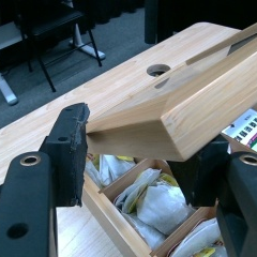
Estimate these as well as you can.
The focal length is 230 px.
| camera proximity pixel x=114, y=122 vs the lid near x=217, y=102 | the lid near x=217, y=102 |
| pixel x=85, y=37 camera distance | 7 ft |
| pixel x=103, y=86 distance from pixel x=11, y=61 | 6 ft |
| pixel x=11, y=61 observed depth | 6 ft |
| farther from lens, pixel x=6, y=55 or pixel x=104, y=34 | pixel x=104, y=34 |
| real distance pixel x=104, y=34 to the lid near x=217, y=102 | 8 ft |
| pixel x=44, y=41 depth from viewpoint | 7 ft |
